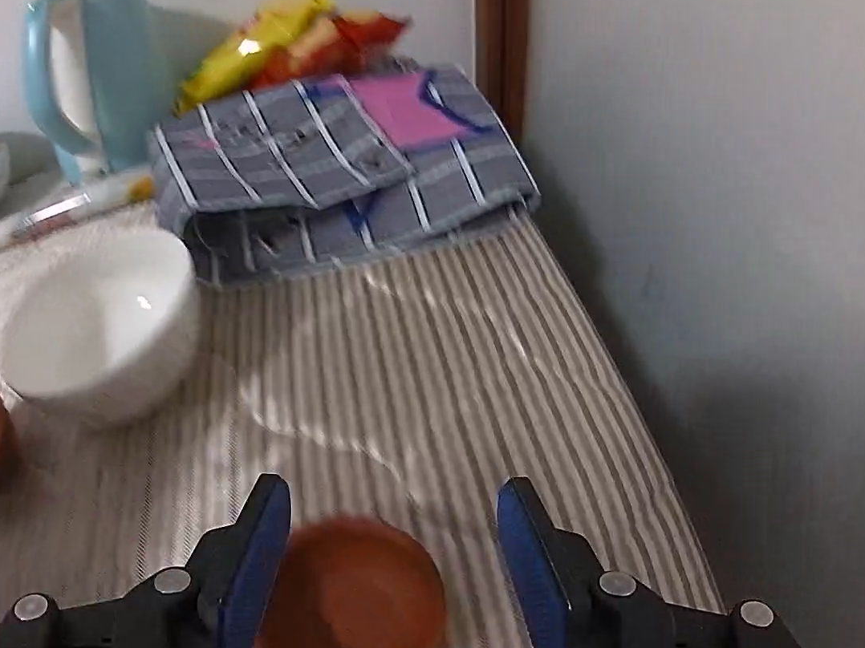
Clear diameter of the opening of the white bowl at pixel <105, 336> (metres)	0.116
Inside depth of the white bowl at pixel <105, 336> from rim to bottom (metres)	0.048
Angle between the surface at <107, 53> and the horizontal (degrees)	79
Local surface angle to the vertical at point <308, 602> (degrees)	71
